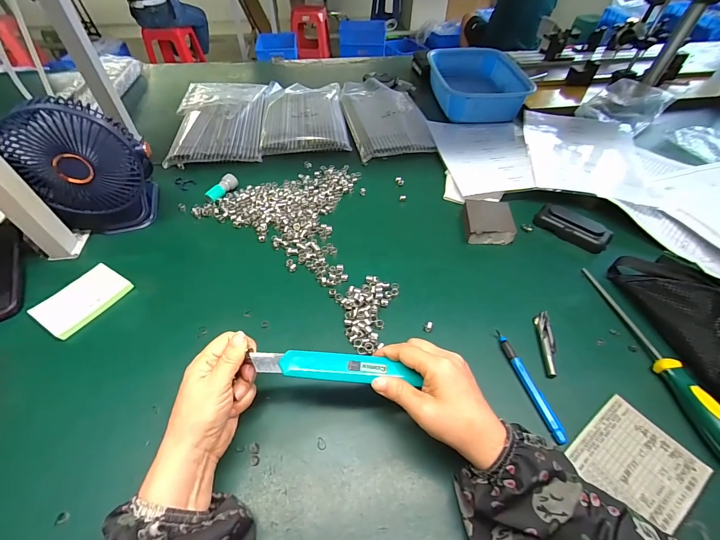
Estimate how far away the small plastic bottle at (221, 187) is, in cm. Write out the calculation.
Endpoints: (209, 200), (235, 176)
Physical size ≈ 6.1 cm
Apparent size = √((235 - 209)² + (200 - 176)²) = 35 px
Focal length ≈ 330 px
Depth = focal length × physical size / apparent size = 330 × 6.1 / 35 = 57.5 cm
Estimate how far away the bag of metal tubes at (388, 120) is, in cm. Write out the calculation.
Endpoints: (371, 77), (397, 155)
Physical size ≈ 18.8 cm
Apparent size = √((397 - 371)² + (155 - 77)²) = 82 px
Depth = focal length × physical size / apparent size = 330 × 18.8 / 82 = 75.7 cm
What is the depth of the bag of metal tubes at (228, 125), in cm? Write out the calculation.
Endpoints: (163, 167), (280, 87)
Physical size ≈ 31.3 cm
Apparent size = √((280 - 163)² + (167 - 87)²) = 142 px
Depth = focal length × physical size / apparent size = 330 × 31.3 / 142 = 72.7 cm
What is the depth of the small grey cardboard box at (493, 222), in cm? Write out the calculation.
Endpoints: (464, 222), (514, 222)
Physical size ≈ 7.8 cm
Apparent size = 514 - 464 = 50 px
Depth = focal length × physical size / apparent size = 330 × 7.8 / 50 = 51.5 cm
